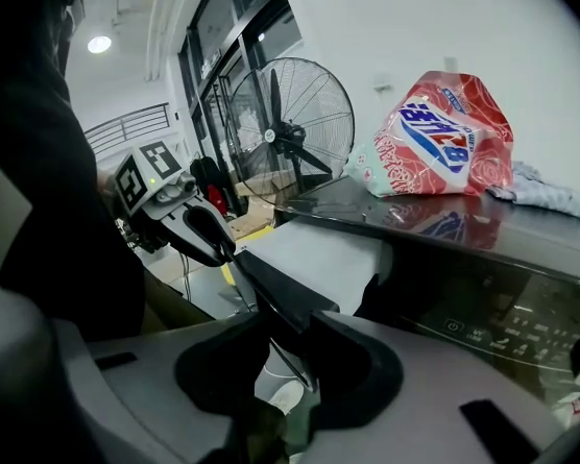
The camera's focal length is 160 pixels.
deeper object, the spot at pixel (x=223, y=159) vs the spot at pixel (x=174, y=197):
the spot at pixel (x=223, y=159)
deeper object, the spot at pixel (x=414, y=328) vs the spot at pixel (x=171, y=206):
the spot at pixel (x=171, y=206)
deeper object, the spot at pixel (x=349, y=204) vs the spot at pixel (x=224, y=174):
the spot at pixel (x=224, y=174)
the spot at pixel (x=414, y=328) ↔ the spot at pixel (x=383, y=131) distance:
26.7cm
lens-to-spot at pixel (x=383, y=131) distance:
19.7cm
the spot at pixel (x=224, y=174) distance from the spot at pixel (x=174, y=197):
303.6cm
